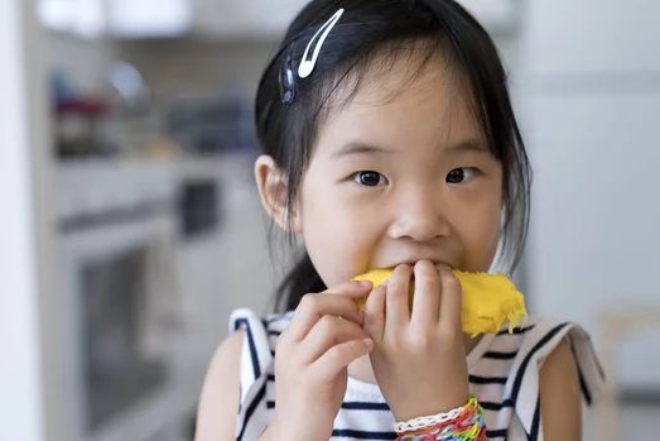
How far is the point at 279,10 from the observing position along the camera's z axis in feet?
12.3

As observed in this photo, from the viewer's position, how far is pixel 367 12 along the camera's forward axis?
76cm

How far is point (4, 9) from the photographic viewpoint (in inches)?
57.0

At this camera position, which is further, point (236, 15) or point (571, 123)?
point (236, 15)

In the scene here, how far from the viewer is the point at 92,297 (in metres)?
2.06

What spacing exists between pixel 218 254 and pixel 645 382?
62.7 inches

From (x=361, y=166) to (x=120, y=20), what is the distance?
3.13m

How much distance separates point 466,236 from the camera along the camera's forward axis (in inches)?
28.4

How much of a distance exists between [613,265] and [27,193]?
2.26 m

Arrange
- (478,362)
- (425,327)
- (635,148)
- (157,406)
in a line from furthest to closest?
(635,148) > (157,406) > (478,362) > (425,327)

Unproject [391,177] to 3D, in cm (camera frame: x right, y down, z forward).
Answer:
(5, -3, 71)

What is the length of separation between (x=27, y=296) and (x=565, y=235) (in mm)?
2139

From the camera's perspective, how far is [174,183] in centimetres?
259

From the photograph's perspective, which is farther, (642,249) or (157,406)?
(642,249)

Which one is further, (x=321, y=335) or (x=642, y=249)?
(x=642, y=249)

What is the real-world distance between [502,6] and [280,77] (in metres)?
2.83

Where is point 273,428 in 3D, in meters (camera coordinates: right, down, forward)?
(-0.05, 0.17, 0.71)

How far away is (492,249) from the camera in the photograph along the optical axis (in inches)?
29.7

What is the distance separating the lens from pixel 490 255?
76 centimetres

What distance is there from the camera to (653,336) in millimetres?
3131

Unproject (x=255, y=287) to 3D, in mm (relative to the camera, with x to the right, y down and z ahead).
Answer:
(-270, 243, 3209)

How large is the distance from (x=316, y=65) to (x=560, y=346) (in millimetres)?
341

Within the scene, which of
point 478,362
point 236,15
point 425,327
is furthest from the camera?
point 236,15
